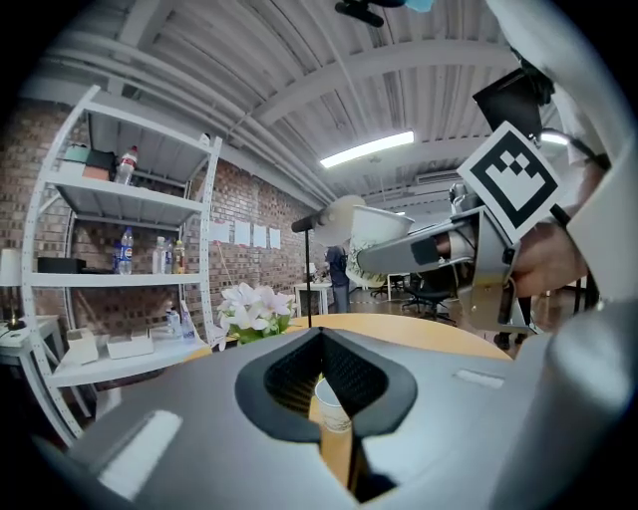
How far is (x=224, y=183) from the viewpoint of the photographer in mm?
1460

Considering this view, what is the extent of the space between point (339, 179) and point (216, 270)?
2.474 meters

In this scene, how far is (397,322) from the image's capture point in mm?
626

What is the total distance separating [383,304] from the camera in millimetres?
3384

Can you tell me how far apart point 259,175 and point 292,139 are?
75.7 cm

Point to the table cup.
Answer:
[328,404]

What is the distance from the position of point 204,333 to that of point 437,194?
5272 mm

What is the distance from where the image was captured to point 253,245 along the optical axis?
178.2cm

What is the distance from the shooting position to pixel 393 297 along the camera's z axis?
12.698 ft

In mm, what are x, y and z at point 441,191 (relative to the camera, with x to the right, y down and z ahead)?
(3133, -1588, 3002)

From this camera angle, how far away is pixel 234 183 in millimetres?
1575

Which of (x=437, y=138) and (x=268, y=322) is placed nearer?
(x=268, y=322)

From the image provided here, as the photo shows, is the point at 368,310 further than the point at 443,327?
Yes

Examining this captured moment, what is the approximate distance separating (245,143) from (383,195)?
3.148 meters

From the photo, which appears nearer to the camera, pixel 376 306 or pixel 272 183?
pixel 272 183

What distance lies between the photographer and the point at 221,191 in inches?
56.12

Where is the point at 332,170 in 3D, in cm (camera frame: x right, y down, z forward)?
(28.9, -158.4, 261.8)

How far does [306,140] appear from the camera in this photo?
78.26 inches
